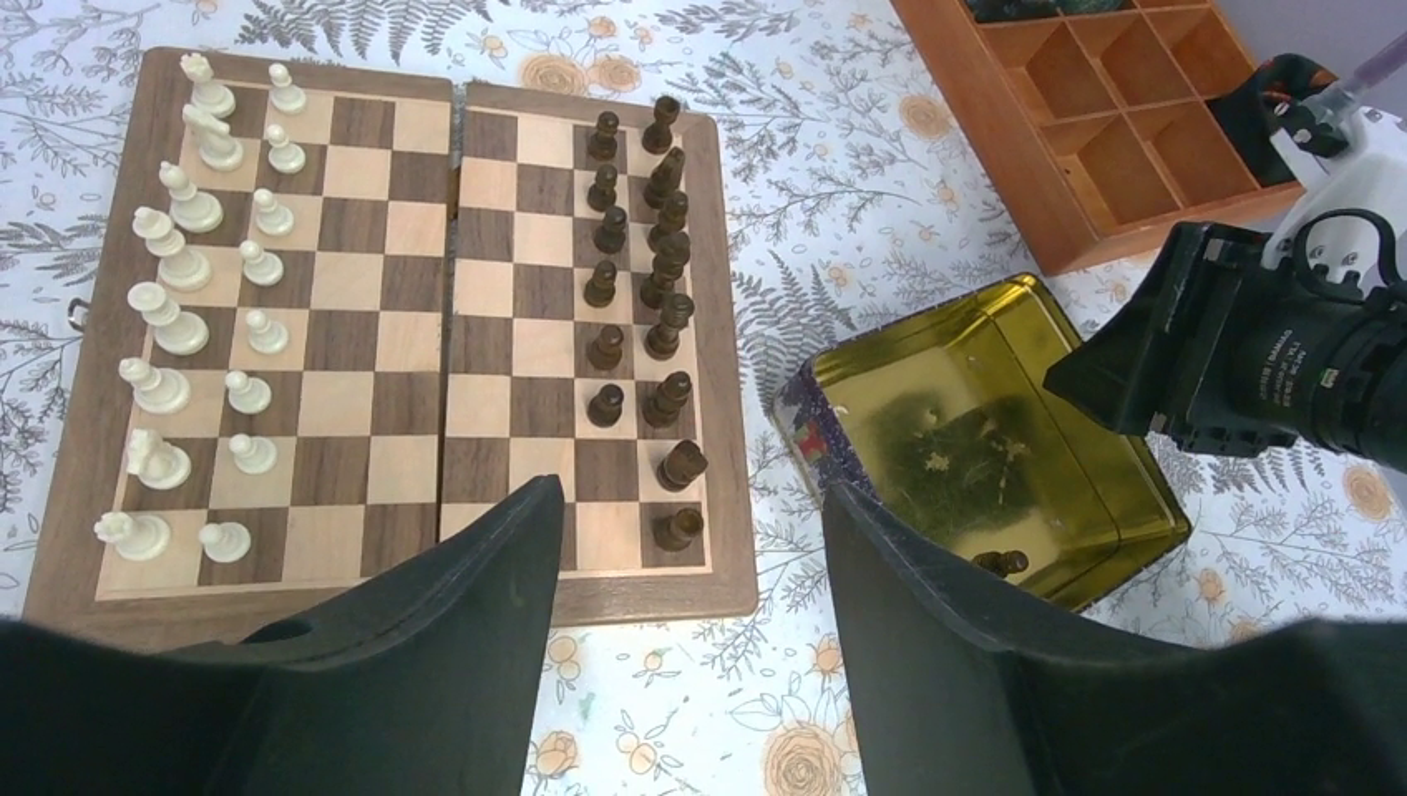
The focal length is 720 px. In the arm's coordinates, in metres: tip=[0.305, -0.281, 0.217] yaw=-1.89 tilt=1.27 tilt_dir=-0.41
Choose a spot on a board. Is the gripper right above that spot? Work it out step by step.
Board: pixel (349, 509)
Where the gripper would land: (587, 599)
Gap right in the image ≈ -0.103 m
Gap up in the image ≈ 0.033 m
Image right, in the arm's axes = (cos(yaw), sin(yaw)) = (cos(-1.89), sin(-1.89)) = (-0.314, -0.949)
Image up, in the arm's axes = (-sin(yaw), cos(yaw)) = (0.949, -0.314)
Move = gap right × image right + gap up × image up = -0.103 × (-0.314, -0.949) + 0.033 × (0.949, -0.314) = (0.064, 0.087) m
New position = tip + move = (0.305, -0.281) + (0.064, 0.087) = (0.369, -0.194) m
Distance to move = √(0.064² + 0.087²) = 0.108 m
Lined up (within 0.02 m)? 0.108 ≥ 0.02, so no
